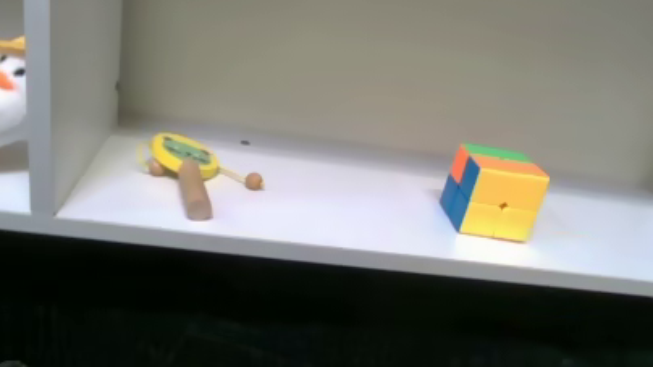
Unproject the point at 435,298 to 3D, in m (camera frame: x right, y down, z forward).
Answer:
(0.086, 0.091, 0.420)

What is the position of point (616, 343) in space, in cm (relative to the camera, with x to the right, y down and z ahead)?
(22.1, 12.3, 41.0)

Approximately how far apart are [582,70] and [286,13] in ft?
0.912

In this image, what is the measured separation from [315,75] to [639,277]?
0.300 m

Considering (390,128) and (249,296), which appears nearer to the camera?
(249,296)

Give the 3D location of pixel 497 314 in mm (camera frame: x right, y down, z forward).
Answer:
(132, 103, 415)

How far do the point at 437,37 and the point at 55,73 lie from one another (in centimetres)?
32.8

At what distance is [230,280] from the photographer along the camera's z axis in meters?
0.395

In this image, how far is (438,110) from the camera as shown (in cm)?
51.2

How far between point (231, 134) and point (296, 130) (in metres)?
0.063

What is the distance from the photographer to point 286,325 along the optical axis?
14.24 inches

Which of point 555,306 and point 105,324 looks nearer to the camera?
point 105,324

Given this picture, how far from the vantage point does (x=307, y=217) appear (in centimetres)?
35.5

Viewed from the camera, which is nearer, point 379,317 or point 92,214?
point 92,214

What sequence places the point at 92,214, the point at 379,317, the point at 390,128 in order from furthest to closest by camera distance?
the point at 390,128 > the point at 379,317 > the point at 92,214

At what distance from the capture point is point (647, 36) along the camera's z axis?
0.500m

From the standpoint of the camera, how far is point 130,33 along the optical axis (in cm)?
44.7

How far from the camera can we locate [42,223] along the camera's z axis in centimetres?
28.2

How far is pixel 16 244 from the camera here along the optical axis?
38.5 cm

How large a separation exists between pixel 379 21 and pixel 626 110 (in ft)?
0.853

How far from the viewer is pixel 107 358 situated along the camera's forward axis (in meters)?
0.305

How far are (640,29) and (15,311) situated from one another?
55.7 cm

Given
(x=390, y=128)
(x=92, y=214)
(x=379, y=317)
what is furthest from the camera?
(x=390, y=128)
